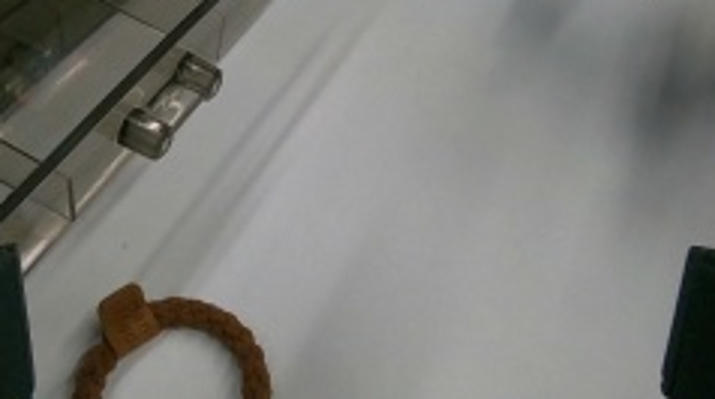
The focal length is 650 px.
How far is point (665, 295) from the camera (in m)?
0.22
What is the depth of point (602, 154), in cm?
25.6
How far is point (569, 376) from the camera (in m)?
0.20
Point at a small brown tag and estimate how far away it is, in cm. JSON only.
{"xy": [130, 325], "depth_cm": 17.4}
